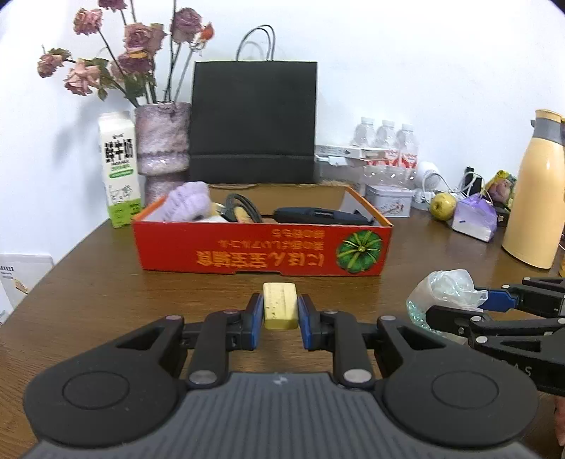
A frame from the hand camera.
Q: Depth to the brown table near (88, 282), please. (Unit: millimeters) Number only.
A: 281
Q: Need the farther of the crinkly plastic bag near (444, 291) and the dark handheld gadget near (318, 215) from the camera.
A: dark handheld gadget
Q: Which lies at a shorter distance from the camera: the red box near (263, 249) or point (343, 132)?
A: red box near (263, 249)
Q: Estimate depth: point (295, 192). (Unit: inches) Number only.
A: 20.1
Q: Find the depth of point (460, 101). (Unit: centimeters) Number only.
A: 60.4
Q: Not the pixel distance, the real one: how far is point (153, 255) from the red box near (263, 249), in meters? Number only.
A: 0.144
